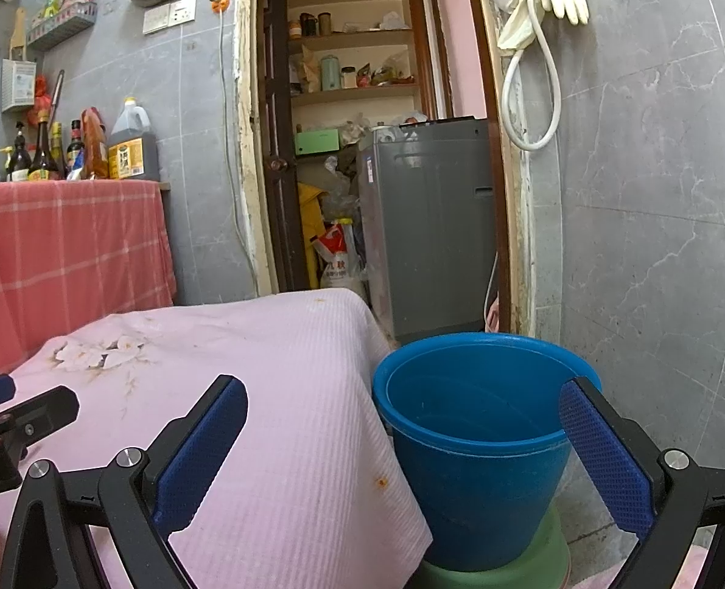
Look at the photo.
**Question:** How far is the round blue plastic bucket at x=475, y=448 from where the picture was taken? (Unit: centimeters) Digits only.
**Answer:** 29.6

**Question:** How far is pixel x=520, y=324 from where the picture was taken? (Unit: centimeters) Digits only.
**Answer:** 105.1

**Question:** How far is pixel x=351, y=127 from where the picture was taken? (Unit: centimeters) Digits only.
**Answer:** 200.0

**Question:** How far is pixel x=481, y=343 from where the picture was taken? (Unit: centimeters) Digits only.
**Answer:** 52.4

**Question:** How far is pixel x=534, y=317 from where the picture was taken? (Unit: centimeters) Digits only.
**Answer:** 102.3

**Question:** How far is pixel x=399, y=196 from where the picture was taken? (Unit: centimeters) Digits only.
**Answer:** 127.4

